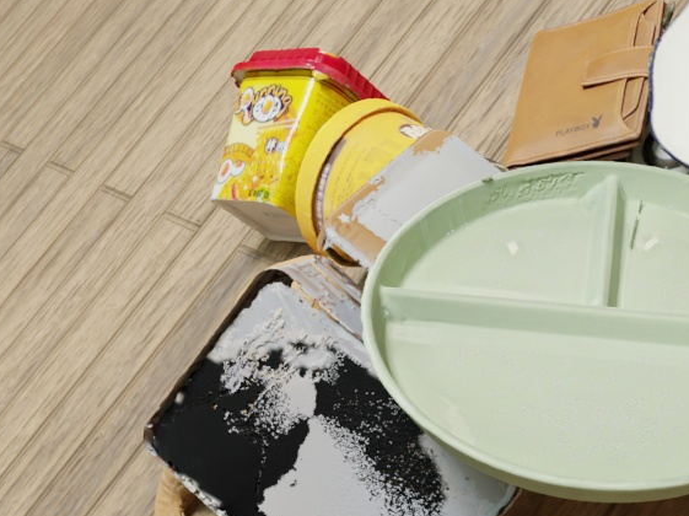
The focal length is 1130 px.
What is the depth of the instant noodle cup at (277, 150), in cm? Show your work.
Edge pixels: (325, 52), (233, 216)
Real size ≈ 14.6 cm
Size in the image = sqrt((325 - 233)^2 + (216 - 52)^2) = 188 px
Distance from the camera = focal length * real size / size in the image = 1130 * 14.6 / 188 = 87.8 cm
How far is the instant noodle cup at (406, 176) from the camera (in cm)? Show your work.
Edge pixels: (309, 247), (459, 138)
Real size ≈ 12.6 cm
Size in the image = sqrt((459 - 309)^2 + (247 - 138)^2) = 185 px
Distance from the camera = focal length * real size / size in the image = 1130 * 12.6 / 185 = 77.0 cm
